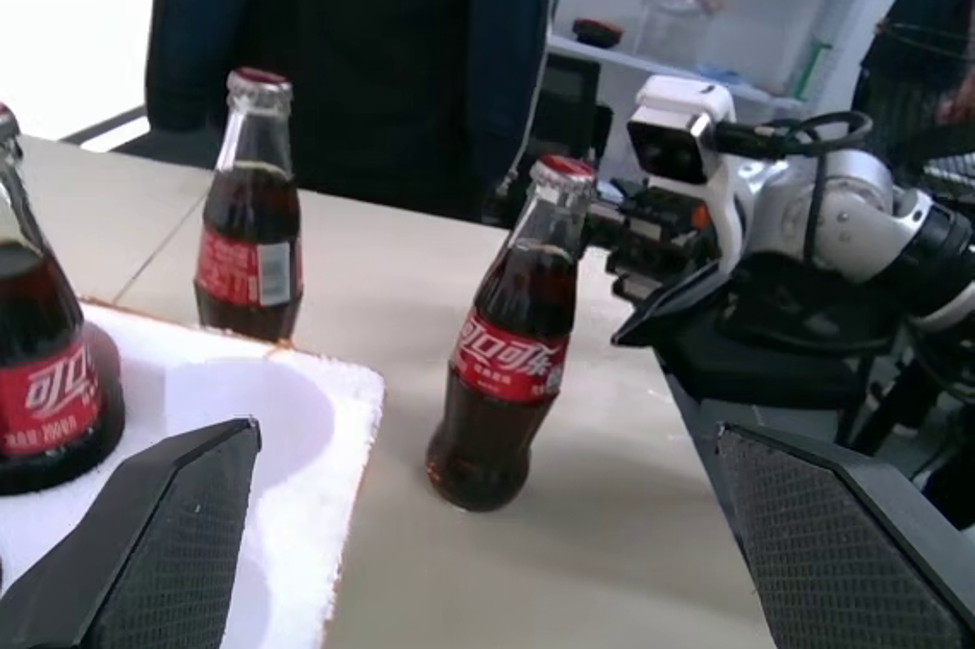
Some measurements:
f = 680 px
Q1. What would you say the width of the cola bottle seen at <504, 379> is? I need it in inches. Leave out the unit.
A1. 2

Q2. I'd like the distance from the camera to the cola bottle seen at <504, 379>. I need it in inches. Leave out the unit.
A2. 13

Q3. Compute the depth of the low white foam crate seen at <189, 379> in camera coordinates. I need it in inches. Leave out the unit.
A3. 10

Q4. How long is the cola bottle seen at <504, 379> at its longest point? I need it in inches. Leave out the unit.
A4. 7

